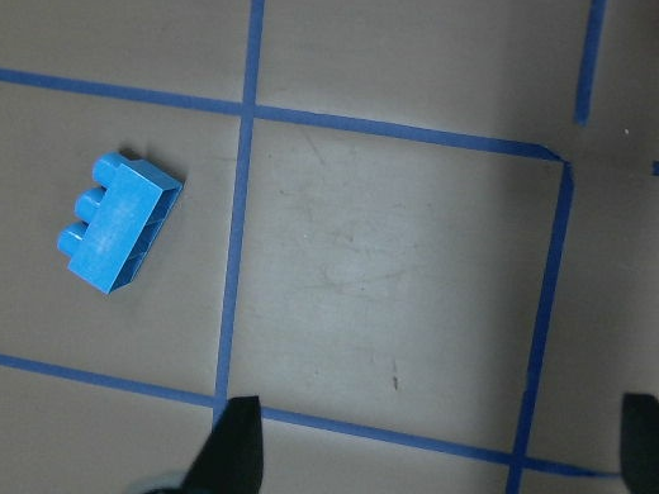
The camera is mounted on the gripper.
how long is the thing, the blue block at [123, 214]
I need it in m. No need to be exact.
Tip to tip, the blue block at [123, 214] measures about 0.10 m.
